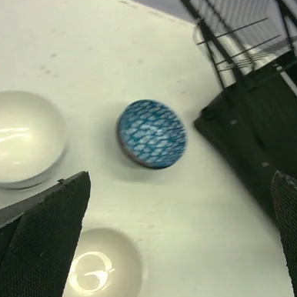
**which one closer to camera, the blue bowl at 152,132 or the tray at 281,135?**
The blue bowl

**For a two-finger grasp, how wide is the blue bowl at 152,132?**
11.8 centimeters

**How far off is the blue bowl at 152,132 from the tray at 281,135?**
31.2 centimeters

